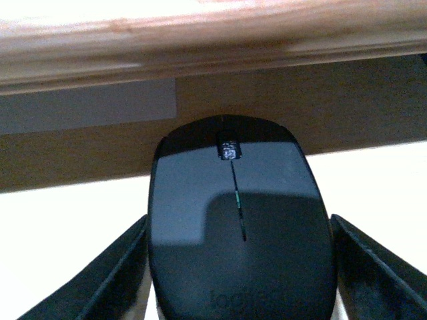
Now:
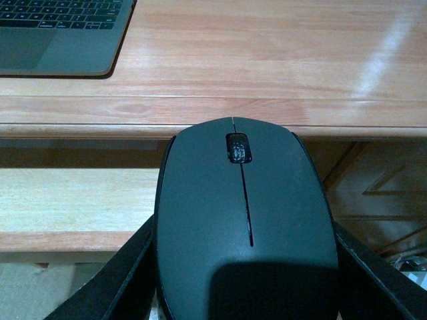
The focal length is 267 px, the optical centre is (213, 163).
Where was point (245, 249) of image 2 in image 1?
moved
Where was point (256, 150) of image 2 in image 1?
moved
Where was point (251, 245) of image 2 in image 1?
moved
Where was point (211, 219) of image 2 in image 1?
moved
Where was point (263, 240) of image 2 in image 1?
moved
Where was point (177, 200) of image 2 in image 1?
moved
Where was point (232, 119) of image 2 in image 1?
moved
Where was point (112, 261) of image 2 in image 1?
on the gripper
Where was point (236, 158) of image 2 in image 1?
moved
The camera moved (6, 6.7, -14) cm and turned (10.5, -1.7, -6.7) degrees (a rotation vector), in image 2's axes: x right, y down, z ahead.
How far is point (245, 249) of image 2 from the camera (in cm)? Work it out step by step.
In image 1: it moved, so can't triangulate
Estimated depth ≈ 7.3 cm
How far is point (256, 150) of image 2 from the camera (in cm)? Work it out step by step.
In image 1: it moved, so can't triangulate
Estimated depth ≈ 9.3 cm
